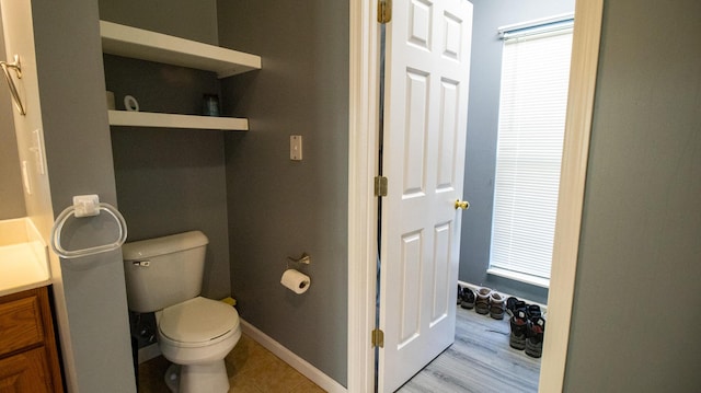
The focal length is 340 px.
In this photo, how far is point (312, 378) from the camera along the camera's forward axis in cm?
184

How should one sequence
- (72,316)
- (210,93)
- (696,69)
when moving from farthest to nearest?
(210,93) → (72,316) → (696,69)

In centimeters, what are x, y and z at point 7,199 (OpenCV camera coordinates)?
(-160, 2, 158)

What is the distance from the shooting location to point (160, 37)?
4.95 ft

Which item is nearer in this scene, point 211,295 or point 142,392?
point 142,392

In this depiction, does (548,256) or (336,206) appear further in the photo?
(548,256)

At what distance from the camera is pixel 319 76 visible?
155cm

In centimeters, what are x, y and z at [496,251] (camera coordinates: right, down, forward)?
(117, 44, 271)

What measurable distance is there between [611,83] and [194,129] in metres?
2.00

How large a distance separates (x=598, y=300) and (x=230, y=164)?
6.47ft

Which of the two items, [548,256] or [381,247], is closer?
[381,247]

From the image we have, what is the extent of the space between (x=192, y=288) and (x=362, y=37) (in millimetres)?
1581

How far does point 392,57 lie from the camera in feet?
4.81

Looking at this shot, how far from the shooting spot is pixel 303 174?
170cm

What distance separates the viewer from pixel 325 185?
5.28ft

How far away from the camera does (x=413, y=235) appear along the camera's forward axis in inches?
68.2

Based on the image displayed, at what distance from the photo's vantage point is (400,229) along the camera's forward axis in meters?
1.62

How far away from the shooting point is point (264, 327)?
2.12m

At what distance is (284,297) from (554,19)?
246 centimetres

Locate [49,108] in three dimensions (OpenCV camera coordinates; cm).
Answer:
(-79, -23, 89)

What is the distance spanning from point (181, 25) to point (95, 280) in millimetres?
1562

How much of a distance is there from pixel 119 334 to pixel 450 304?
5.68 feet

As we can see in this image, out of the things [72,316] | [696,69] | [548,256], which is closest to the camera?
[696,69]
